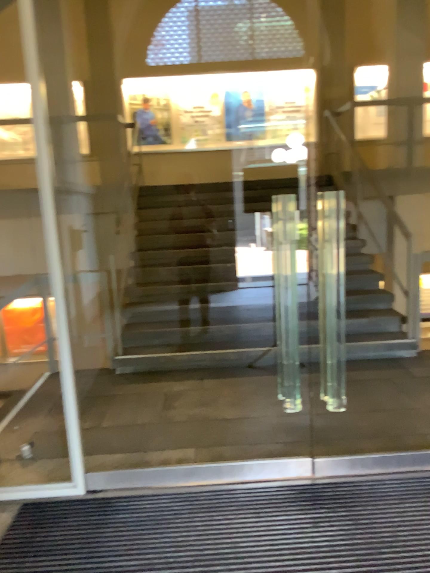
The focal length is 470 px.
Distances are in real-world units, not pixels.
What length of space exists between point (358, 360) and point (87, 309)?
2551mm

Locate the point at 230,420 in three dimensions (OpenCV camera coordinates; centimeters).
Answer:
(12, 99, 331)

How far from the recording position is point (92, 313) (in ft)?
14.5

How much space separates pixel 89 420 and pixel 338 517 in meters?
1.85

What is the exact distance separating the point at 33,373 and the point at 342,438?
2.77 metres

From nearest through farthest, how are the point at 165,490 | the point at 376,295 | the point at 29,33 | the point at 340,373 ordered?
the point at 29,33 → the point at 165,490 → the point at 340,373 → the point at 376,295

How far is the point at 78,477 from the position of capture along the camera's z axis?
8.28 feet

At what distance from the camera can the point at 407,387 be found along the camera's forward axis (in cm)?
367

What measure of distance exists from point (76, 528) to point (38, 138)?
74.0 inches

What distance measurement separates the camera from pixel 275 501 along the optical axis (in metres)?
2.41

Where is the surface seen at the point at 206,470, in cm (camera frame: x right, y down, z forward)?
(-4, 104, 257)

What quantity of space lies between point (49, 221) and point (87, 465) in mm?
1389

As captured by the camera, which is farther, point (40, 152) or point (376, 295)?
point (376, 295)

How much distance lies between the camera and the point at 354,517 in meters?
2.27

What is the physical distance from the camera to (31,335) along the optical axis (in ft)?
14.3

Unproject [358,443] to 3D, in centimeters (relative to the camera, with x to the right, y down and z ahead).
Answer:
(88, 99, 287)

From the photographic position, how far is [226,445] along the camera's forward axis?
2.92 m

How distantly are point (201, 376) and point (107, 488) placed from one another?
69.6 inches

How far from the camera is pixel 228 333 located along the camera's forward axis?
4.64m

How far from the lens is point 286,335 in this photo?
2.50 meters

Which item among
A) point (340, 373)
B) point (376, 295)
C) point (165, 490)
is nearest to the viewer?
point (165, 490)

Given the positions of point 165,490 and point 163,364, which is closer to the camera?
point 165,490
